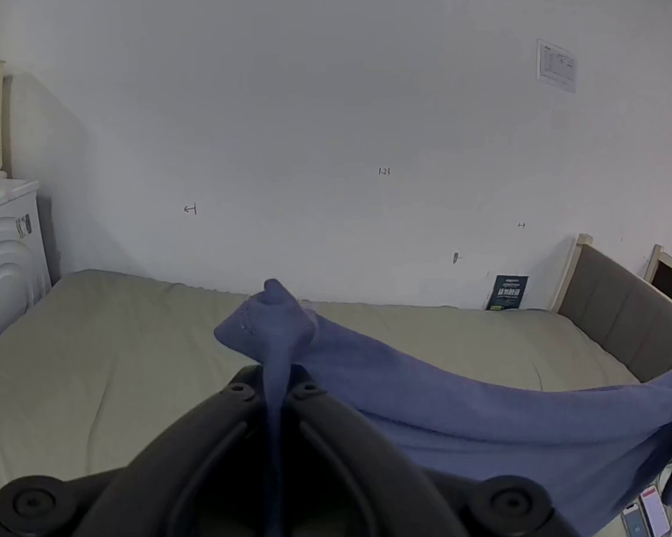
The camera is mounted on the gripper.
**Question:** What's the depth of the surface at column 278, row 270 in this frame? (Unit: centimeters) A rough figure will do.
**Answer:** 118

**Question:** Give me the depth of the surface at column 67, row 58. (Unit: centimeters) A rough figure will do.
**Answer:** 75

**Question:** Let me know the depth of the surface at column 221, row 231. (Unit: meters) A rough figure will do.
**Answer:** 1.10

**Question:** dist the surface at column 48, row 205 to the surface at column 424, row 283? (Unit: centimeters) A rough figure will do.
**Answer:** 154

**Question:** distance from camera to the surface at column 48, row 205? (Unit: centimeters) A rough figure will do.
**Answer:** 97

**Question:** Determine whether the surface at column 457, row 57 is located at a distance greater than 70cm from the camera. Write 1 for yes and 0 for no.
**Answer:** 1

